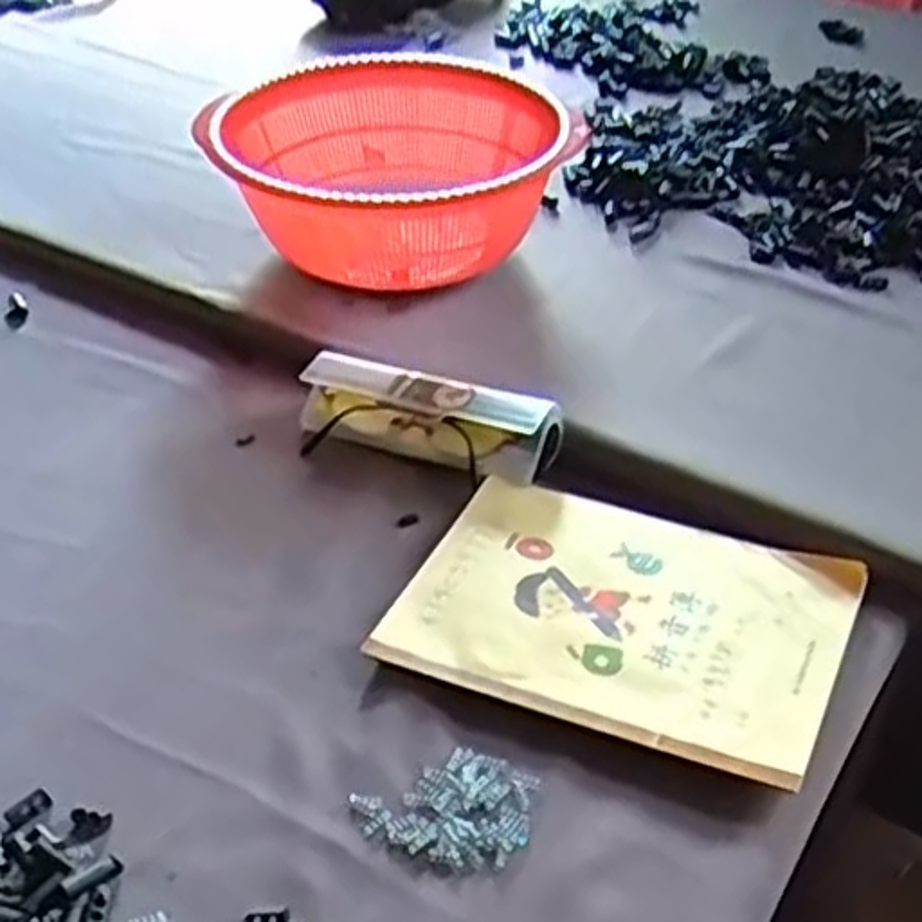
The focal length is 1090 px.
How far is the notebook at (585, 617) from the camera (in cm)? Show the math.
Endpoints: (420, 566), (833, 693)
Physical size ≈ 21.1 cm
Size in pixels = √((833 − 420)² + (693 − 566)²) = 432 px
Depth = focal length × physical size / size in pixels = 1090 × 21.1 / 432 = 53.2 cm
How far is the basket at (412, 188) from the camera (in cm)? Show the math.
Endpoints: (192, 138), (586, 138)
Physical size ≈ 27.0 cm
Size in pixels = 586 − 192 = 394 px
Depth = focal length × physical size / size in pixels = 1090 × 27.0 / 394 = 74.7 cm
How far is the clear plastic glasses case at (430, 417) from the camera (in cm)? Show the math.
Endpoints: (307, 397), (561, 444)
Physical size ≈ 14.6 cm
Size in pixels = √((561 − 307)² + (444 − 397)²) = 258 px
Depth = focal length × physical size / size in pixels = 1090 × 14.6 / 258 = 61.7 cm
